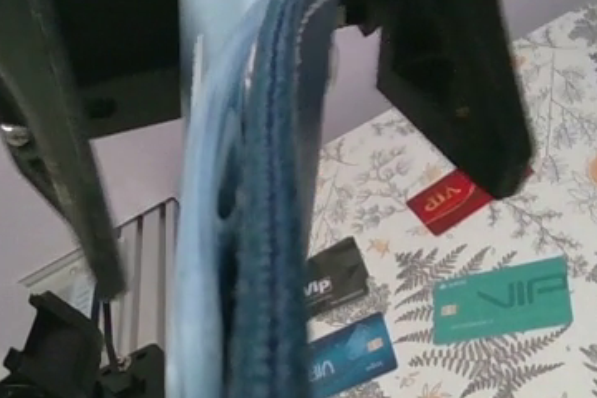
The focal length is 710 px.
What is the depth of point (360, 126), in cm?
67.8
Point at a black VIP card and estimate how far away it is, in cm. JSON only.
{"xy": [337, 274], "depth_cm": 56.0}
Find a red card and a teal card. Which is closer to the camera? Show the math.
Red card: pixel (443, 204), depth ≈ 54.5 cm
Teal card: pixel (513, 299), depth ≈ 45.4 cm
Depths: 45.4 < 54.5
Answer: teal card
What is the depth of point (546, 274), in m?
0.454
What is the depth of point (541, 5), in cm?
65.8
